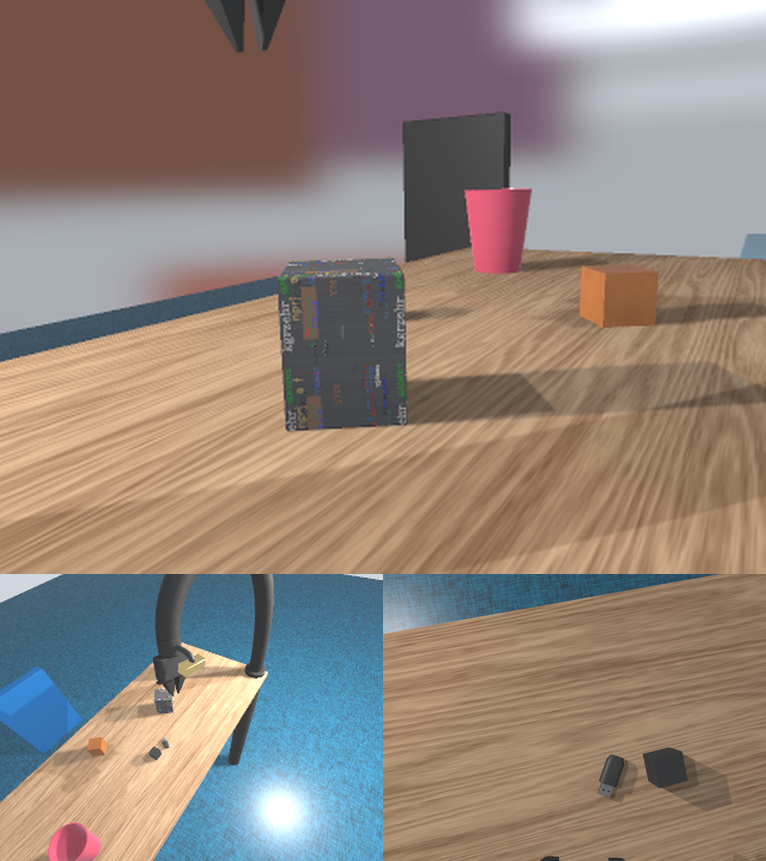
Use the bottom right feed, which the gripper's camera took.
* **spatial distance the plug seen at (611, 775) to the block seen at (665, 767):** 5 cm
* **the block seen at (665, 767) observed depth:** 32 cm
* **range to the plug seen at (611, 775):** 33 cm
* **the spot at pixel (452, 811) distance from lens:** 32 cm
